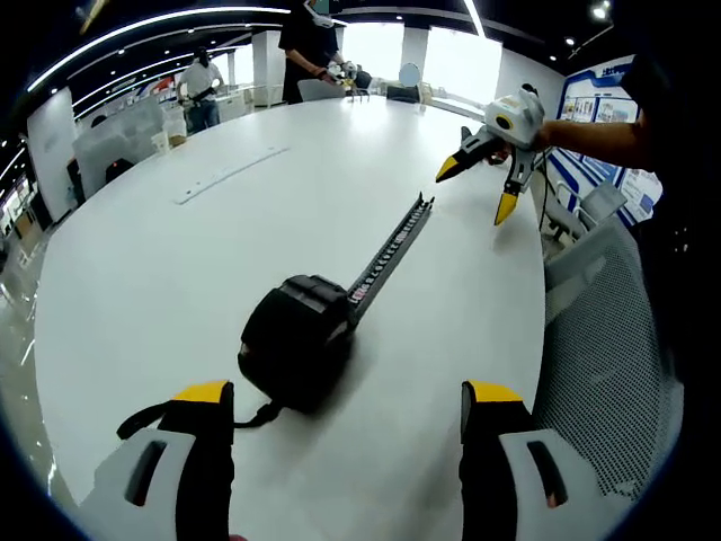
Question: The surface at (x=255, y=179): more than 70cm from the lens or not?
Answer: no

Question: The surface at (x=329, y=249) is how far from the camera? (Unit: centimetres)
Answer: About 28.9cm.

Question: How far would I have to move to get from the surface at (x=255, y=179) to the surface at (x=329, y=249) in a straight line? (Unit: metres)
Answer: That's roughly 0.256m.

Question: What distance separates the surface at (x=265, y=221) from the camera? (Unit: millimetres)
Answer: I'd say 319mm.

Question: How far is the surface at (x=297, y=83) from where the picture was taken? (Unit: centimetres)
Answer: The camera is 112.7cm from the surface at (x=297, y=83).

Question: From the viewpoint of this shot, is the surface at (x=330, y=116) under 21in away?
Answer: no

